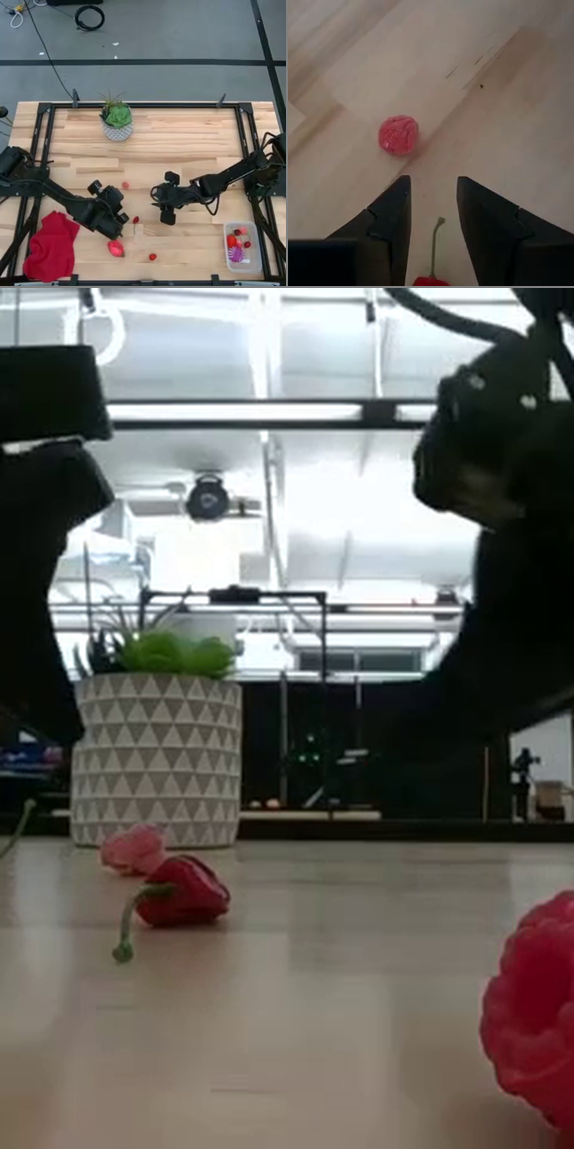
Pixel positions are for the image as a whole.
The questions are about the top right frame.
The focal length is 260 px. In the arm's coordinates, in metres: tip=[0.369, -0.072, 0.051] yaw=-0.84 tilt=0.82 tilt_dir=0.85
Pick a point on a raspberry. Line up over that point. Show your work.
Raspberry: pixel (398, 136)
Where the gripper would land: (439, 217)
Error right in the picture ≈ -0.023 m
Error up in the picture ≈ 0.049 m
Picture right, in the arm's axes = (cos(yaw), sin(yaw)) = (cos(-0.84), sin(-0.84)) = (0.667, -0.745)
Picture up, in the arm's axes = (-sin(yaw), cos(yaw)) = (0.745, 0.667)
Move = error right × picture right + error up × picture up = -0.023 × (0.667, -0.745) + 0.049 × (0.745, 0.667) = (0.021, 0.050) m
Goal = tip + move = (0.369, -0.072) + (0.021, 0.050) = (0.390, -0.022) m
Length of the move = √(0.021² + 0.050²) = 0.054 m
Already lined up (within 0.02 m)? 0.054 ≥ 0.02, so no
